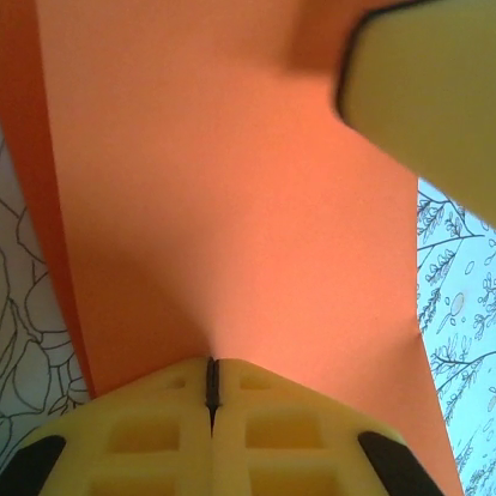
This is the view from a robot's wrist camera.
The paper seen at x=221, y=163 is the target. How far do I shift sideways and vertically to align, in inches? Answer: Right: 0.1 inches, then up: 1.7 inches.
